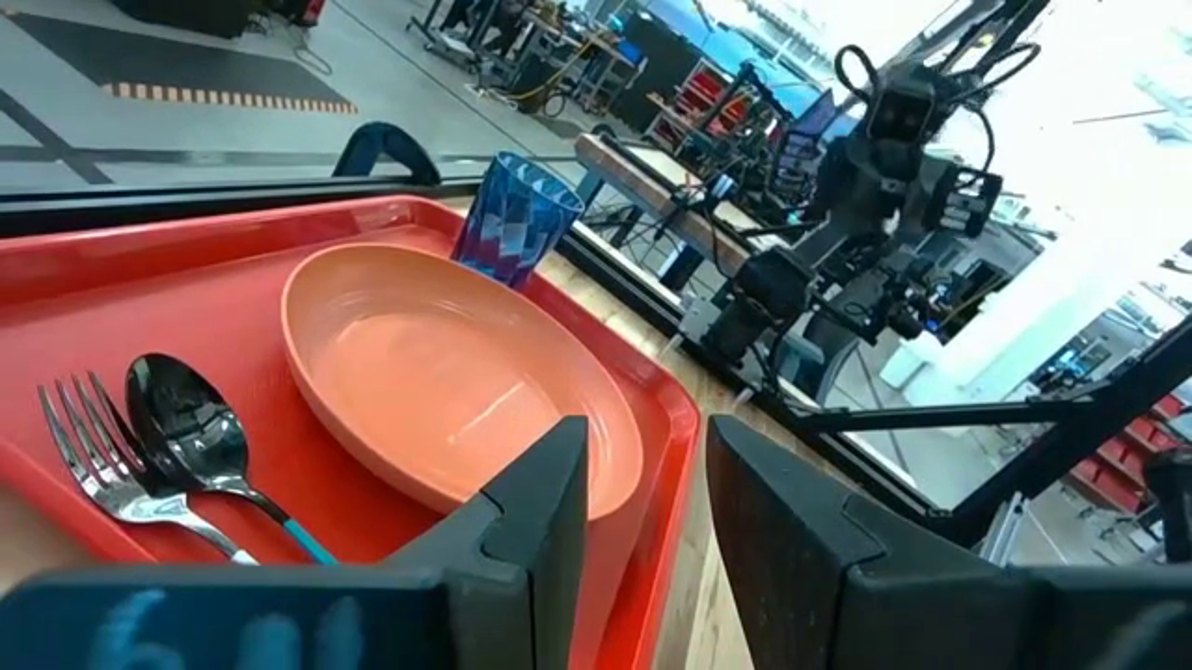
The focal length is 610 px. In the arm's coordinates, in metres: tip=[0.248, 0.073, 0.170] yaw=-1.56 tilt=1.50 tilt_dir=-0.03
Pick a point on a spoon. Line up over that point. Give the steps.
Spoon: pixel (192, 443)
Spot straight below the gripper: below the image
Gap right in the image ≈ -0.109 m
Gap up in the image ≈ 0.115 m
Image right, in the arm's axes = (cos(yaw), sin(yaw)) = (cos(-1.56), sin(-1.56)) = (0.011, -1.000)
Image up, in the arm's axes = (-sin(yaw), cos(yaw)) = (1.000, 0.011)
Move = gap right × image right + gap up × image up = -0.109 × (0.011, -1.000) + 0.115 × (1.000, 0.011) = (0.114, 0.110) m
Target = tip + move = (0.248, 0.073) + (0.114, 0.110) = (0.362, 0.183) m
Distance to move = √(0.114² + 0.110²) = 0.158 m
Lined up before moving (within 0.02 m)? 0.158 ≥ 0.02, so no
